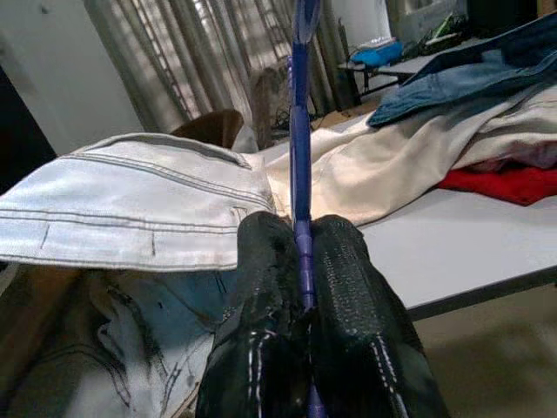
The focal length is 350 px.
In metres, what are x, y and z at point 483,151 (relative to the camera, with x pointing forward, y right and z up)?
(0.367, 0.215, 0.055)

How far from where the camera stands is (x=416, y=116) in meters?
0.420

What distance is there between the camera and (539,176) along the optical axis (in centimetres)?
34.1

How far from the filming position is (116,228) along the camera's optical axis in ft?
0.764

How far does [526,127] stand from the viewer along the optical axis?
341mm

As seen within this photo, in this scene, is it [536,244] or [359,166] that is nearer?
[536,244]

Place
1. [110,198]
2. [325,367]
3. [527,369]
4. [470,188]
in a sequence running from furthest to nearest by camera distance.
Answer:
[527,369] → [470,188] → [110,198] → [325,367]

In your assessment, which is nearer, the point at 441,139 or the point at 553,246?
the point at 553,246

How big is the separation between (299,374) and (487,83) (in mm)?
394

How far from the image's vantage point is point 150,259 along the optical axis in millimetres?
227

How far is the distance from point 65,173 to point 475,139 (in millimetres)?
389

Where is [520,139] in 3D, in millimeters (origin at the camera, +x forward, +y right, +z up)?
(342, 236, 63)

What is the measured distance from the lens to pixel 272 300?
63 mm

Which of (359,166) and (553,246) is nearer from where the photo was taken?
(553,246)

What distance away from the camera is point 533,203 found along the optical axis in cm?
32.5

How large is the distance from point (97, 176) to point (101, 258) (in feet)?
0.247

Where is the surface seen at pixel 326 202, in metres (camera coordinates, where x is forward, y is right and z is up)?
(0.424, 0.058, 0.003)

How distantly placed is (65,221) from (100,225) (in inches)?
0.81

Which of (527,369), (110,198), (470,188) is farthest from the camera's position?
(527,369)

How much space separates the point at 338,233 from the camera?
0.084 m

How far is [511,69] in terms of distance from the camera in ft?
1.315

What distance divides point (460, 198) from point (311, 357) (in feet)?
1.187

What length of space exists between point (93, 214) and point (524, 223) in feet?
1.131
